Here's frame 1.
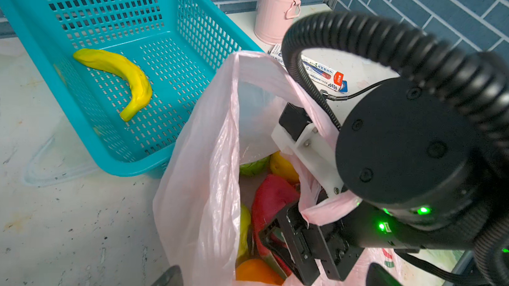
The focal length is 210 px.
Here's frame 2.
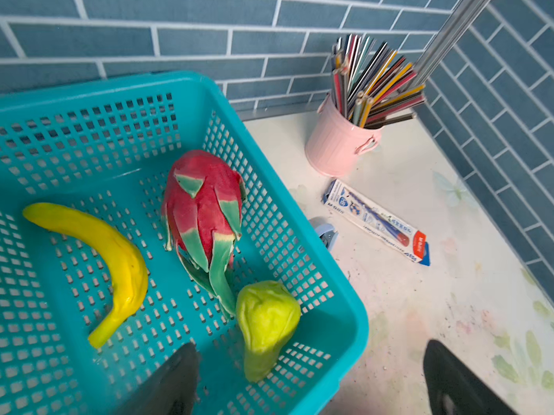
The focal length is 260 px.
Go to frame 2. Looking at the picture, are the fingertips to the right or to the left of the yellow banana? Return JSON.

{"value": "right"}

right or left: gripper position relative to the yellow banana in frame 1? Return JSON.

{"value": "right"}

